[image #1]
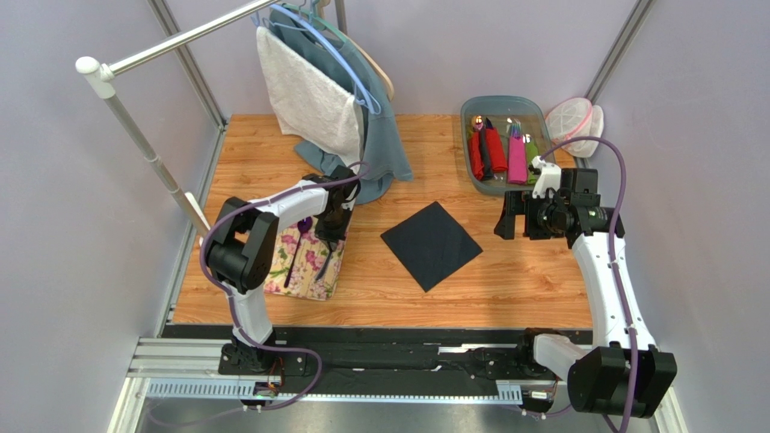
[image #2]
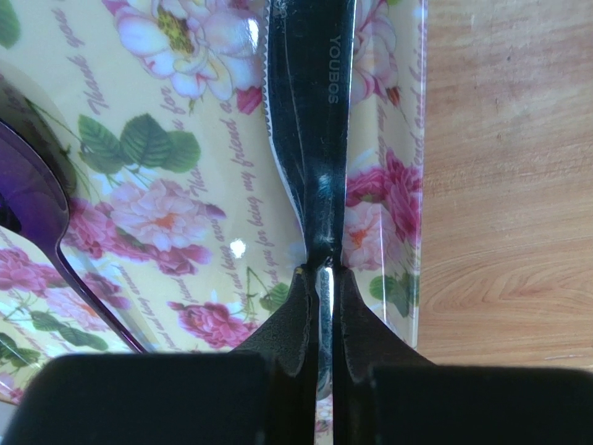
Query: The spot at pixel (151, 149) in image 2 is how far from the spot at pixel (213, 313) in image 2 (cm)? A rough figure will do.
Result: 8
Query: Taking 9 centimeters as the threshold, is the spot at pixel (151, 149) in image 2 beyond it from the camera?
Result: Yes.
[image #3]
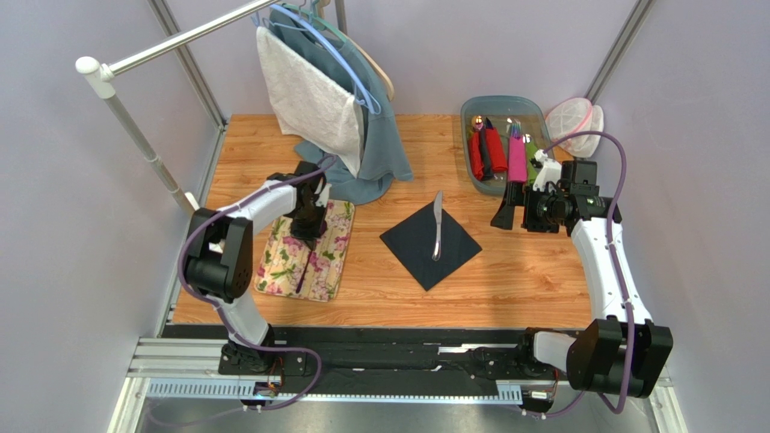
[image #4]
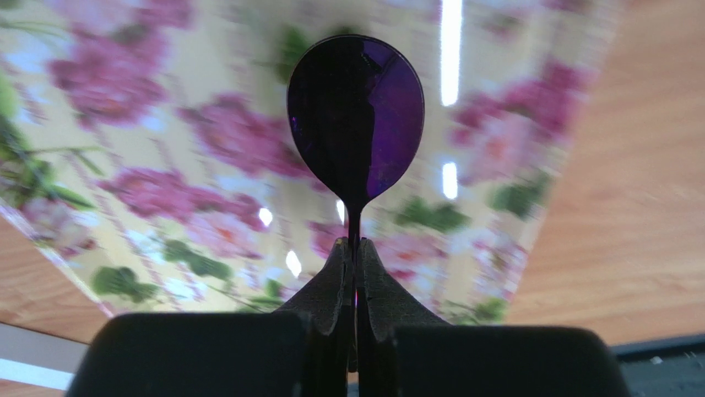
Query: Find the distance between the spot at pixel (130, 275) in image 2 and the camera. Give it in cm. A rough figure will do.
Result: 16
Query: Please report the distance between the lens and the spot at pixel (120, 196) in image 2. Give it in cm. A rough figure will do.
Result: 14
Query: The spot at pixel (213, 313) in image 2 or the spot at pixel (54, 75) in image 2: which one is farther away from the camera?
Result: spot at pixel (213, 313) in image 2
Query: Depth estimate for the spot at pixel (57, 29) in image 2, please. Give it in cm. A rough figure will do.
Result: 10
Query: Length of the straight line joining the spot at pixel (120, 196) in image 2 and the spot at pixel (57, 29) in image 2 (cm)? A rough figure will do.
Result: 5
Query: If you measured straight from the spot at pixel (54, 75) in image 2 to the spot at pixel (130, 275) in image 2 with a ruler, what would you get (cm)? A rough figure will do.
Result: 8
